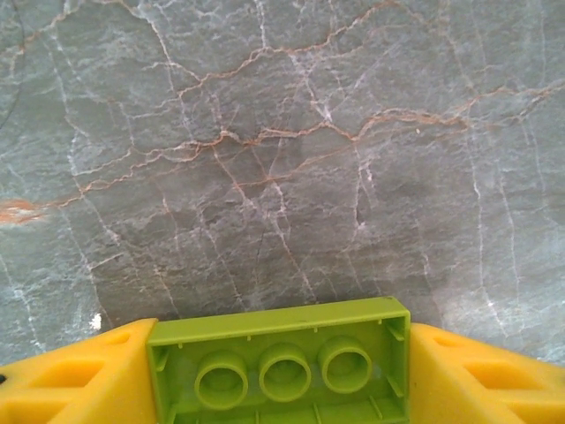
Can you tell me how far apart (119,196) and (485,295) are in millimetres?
107

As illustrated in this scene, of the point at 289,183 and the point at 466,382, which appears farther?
the point at 289,183

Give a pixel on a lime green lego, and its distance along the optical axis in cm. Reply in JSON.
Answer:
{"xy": [281, 367], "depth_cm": 8.8}

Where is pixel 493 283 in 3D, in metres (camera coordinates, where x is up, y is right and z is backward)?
(-0.021, 0.064, -0.102)

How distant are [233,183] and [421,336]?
0.059 m

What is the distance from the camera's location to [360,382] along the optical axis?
8.8 centimetres

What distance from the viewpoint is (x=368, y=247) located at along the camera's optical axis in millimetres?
96

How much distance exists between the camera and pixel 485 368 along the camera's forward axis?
70 mm

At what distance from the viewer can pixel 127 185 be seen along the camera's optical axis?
86 mm

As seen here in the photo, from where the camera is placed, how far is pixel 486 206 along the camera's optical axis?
97 mm

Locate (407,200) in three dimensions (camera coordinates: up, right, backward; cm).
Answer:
(0.3, 3.5, -9.4)

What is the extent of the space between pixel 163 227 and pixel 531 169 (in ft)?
0.334

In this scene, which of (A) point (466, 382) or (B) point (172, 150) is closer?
(A) point (466, 382)

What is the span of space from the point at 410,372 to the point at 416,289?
0.023 meters

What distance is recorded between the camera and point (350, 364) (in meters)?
0.090

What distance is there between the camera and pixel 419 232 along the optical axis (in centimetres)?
9.6

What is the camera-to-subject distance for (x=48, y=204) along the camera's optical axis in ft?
0.279

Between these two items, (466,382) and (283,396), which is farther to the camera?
(283,396)
